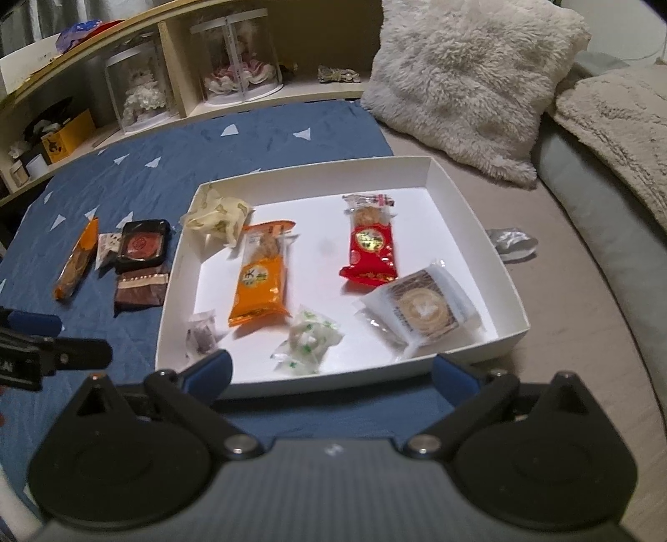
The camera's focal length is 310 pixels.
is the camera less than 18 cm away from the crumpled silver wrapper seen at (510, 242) no
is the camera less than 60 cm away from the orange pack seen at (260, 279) yes
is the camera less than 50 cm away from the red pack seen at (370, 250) yes
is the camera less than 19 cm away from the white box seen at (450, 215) no
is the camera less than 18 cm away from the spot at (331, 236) no
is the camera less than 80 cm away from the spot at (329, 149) yes
